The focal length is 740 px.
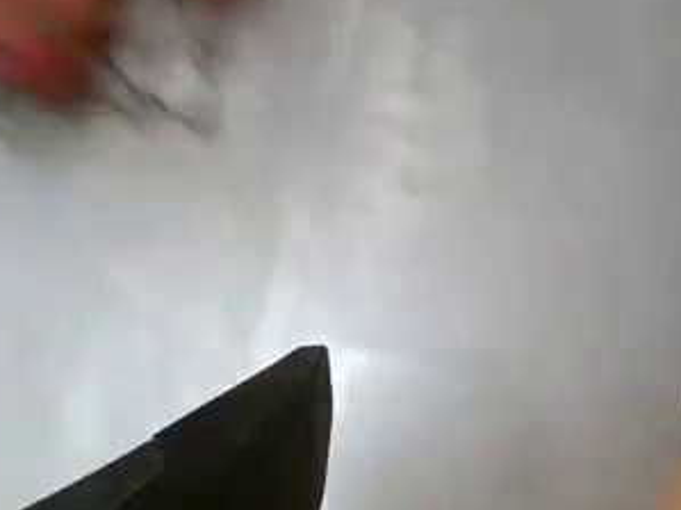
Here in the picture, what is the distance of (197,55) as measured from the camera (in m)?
0.308

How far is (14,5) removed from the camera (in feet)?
0.936

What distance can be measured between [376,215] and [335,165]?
0.026m

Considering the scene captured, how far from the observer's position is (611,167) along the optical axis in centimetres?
27.1

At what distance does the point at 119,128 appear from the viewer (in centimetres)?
30.6

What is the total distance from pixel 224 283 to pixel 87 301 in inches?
2.05

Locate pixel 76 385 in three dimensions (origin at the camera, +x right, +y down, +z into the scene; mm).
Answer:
(-95, 48, 285)

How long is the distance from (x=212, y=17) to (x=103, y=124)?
6.1 centimetres

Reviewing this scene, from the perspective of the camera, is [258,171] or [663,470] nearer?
[663,470]

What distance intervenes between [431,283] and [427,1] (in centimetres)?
11.7

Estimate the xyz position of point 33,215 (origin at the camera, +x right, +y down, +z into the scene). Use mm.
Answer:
(-117, -15, 303)

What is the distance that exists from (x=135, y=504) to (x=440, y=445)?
0.676 ft

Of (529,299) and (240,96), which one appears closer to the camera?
(529,299)

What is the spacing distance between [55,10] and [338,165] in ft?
0.384

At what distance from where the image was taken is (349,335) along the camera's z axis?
273mm

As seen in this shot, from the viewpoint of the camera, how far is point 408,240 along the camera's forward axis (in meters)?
0.277

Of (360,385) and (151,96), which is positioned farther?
(151,96)

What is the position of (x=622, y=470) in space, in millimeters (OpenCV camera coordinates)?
(99, 75, 246)

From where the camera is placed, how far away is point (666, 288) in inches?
10.14

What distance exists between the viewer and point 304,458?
0.093 m

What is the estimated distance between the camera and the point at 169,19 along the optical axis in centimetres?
31.3
